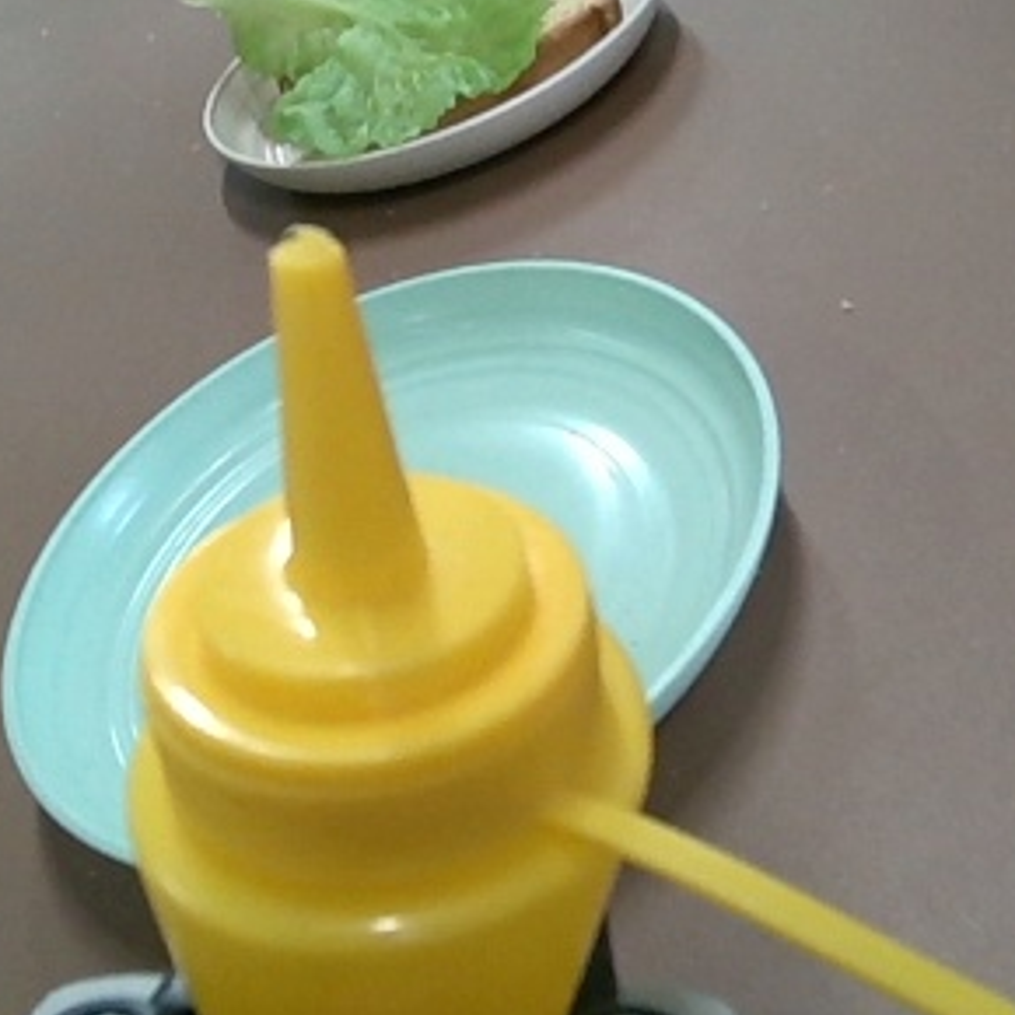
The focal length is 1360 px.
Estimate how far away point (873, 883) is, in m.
0.246
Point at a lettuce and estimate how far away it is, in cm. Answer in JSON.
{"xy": [372, 57], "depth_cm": 50.3}
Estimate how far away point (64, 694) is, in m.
0.333
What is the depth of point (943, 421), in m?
0.327
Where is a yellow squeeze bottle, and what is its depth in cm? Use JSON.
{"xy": [386, 677], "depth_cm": 9.3}
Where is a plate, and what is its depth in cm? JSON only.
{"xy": [582, 390], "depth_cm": 36.8}
